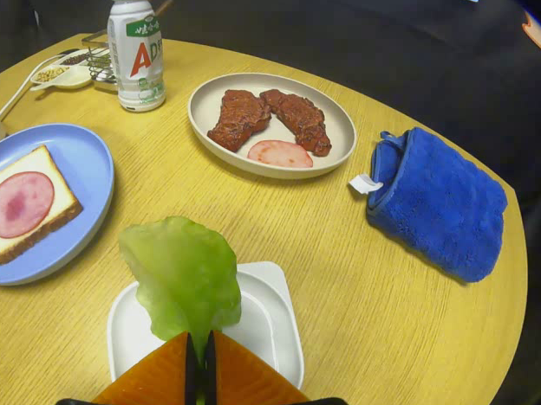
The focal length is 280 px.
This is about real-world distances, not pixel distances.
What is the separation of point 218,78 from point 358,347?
390 millimetres

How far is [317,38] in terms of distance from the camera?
0.47m

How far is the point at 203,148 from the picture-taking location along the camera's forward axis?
0.982ft

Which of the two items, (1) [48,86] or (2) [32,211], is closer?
(2) [32,211]

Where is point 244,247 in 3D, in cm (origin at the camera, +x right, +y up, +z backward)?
(-2.2, -4.4, -24.0)

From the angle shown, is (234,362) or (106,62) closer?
(234,362)

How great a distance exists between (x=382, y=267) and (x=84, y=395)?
298 millimetres

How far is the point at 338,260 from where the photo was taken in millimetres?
253

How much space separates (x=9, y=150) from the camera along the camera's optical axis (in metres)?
0.21

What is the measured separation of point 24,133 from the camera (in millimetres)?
215

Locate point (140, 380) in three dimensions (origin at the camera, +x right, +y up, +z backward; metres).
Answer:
(-0.044, -0.078, -0.076)

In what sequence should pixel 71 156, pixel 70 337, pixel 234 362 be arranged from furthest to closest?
pixel 71 156
pixel 70 337
pixel 234 362

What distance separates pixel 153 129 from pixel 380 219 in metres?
0.28

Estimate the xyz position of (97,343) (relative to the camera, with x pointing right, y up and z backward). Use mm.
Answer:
(-126, -126, -157)

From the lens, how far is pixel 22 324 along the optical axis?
140 millimetres

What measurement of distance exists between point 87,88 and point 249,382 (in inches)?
18.61

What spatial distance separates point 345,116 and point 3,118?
20.05 inches

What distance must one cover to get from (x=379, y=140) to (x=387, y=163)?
0.287 ft

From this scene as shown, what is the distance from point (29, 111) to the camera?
0.932ft

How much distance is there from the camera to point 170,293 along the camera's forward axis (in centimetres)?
12.8

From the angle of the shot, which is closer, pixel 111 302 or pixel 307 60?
pixel 111 302

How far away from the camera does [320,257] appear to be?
0.25 meters

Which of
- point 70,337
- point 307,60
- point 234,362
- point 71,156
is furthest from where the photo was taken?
point 307,60
